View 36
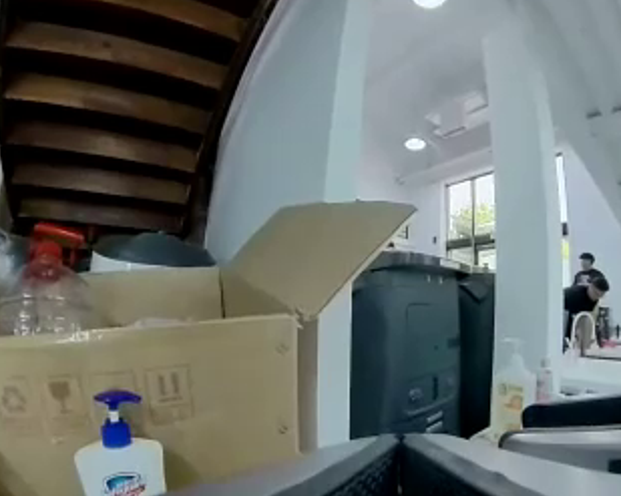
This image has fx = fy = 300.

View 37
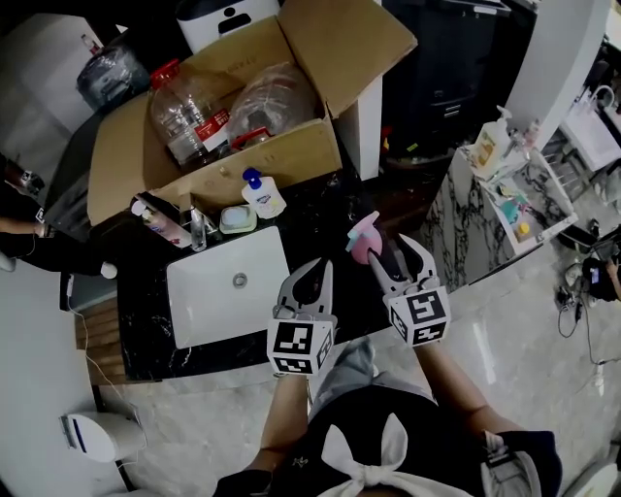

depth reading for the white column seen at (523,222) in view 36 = 1002 millimeters
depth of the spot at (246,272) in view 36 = 714 millimeters
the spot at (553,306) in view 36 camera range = 880 millimeters
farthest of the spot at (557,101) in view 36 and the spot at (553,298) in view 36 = the spot at (557,101) in view 36
